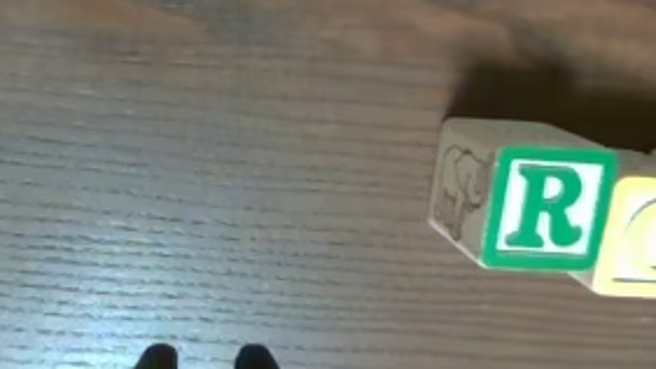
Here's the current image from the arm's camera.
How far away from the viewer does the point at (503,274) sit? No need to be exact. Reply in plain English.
The depth of the point at (503,274) is 0.22 m.
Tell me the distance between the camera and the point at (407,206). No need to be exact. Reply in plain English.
The range from the camera to the point at (407,206) is 0.21 m.
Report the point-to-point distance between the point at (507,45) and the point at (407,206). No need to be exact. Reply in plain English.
Measured in 3D, the distance from the point at (507,45) to the point at (407,206) is 0.05 m.
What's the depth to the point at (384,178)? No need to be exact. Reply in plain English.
In camera coordinates, the point at (384,178) has a depth of 0.21 m.
